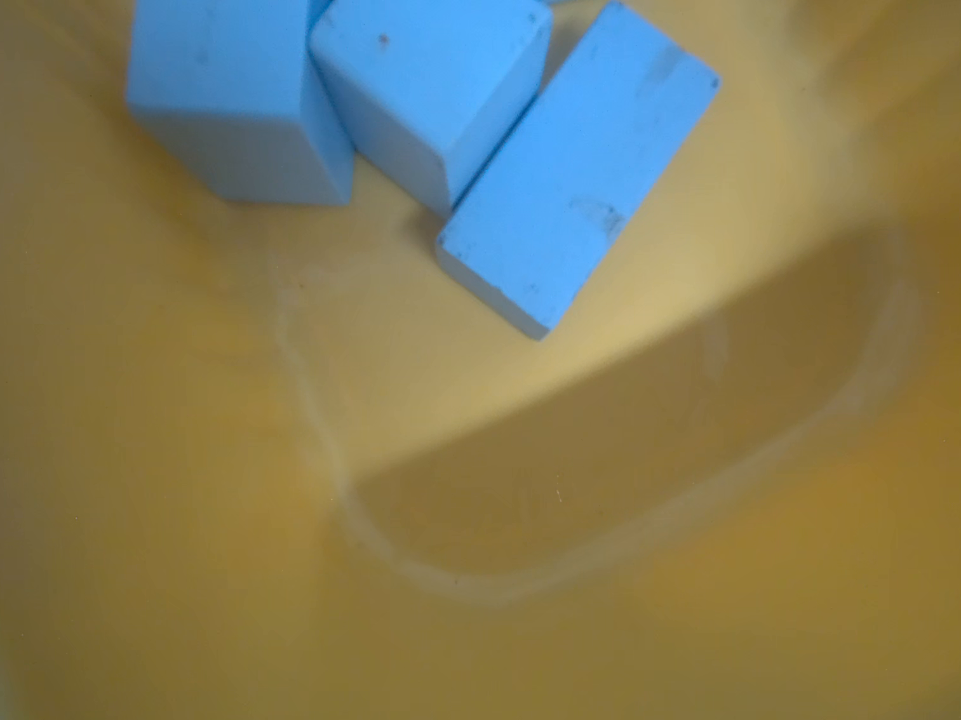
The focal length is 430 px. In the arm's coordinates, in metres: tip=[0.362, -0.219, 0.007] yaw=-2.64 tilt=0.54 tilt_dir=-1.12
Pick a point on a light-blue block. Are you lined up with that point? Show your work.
Light-blue block: pixel (549, 204)
Where the gripper would land: (468, 625)
Error right in the image: about 0.016 m
Error up in the image: about 0.083 m
Image right, in the arm's axes = (cos(yaw), sin(yaw)) = (cos(-2.64), sin(-2.64)) = (-0.877, -0.481)
Image up, in the arm's axes = (-sin(yaw), cos(yaw)) = (0.481, -0.877)
Move = error right * image right + error up * image up = 0.016 * (-0.877, -0.481) + 0.083 * (0.481, -0.877) = (0.026, -0.080) m
New position = tip + move = (0.362, -0.219) + (0.026, -0.080) = (0.388, -0.299) m
Distance to move = sqrt(0.026^2 + (-0.080)^2) = 0.084 m
Lined up (within 0.02 m)? 0.084 >= 0.02, so no
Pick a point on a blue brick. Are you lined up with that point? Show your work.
Blue brick: pixel (430, 70)
Where the gripper would land: (468, 625)
Error right in the image: about -0.008 m
Error up in the image: about 0.097 m
Image right, in the arm's axes = (cos(yaw), sin(yaw)) = (cos(-2.64), sin(-2.64)) = (-0.877, -0.481)
Image up, in the arm's axes = (-sin(yaw), cos(yaw)) = (0.481, -0.877)
Move = error right * image right + error up * image up = -0.008 * (-0.877, -0.481) + 0.097 * (0.481, -0.877) = (0.054, -0.081) m
New position = tip + move = (0.362, -0.219) + (0.054, -0.081) = (0.416, -0.300) m
Distance to move = sqrt(0.054^2 + (-0.081)^2) = 0.097 m
Lined up (within 0.02 m)? 0.097 >= 0.02, so no
